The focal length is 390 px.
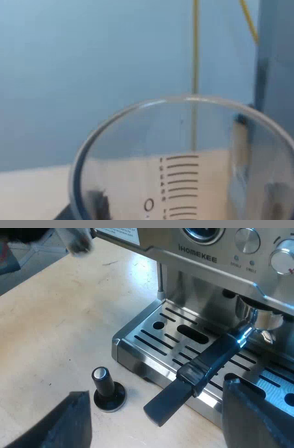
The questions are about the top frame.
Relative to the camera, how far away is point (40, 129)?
910mm

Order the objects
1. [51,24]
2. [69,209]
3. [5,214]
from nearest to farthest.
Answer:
[69,209], [5,214], [51,24]

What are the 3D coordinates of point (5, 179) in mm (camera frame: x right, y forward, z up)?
(-189, 547, -94)

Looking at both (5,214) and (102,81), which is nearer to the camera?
(5,214)

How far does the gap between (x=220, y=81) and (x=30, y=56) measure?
0.45 m

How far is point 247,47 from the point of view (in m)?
0.94

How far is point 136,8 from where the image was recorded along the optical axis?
84.2 centimetres

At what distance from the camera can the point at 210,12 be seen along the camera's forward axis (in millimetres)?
896

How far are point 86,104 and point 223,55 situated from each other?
0.34 meters

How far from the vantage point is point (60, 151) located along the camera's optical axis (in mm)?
944

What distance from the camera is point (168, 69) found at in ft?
3.00

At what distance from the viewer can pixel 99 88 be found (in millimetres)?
892

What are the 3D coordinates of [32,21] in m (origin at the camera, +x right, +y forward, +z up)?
(-0.225, 0.816, 0.176)

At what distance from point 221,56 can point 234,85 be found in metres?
0.09

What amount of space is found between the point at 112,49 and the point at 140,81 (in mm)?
97

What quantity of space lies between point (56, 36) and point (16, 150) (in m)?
0.28

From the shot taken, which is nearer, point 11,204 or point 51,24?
point 11,204

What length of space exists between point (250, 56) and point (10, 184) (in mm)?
641

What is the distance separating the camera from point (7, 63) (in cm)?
84.1

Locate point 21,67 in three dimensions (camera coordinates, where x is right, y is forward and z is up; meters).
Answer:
(-0.259, 0.847, 0.088)

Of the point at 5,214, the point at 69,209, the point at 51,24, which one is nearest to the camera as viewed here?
the point at 69,209

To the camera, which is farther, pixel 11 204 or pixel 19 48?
pixel 19 48

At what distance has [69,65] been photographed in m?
0.86
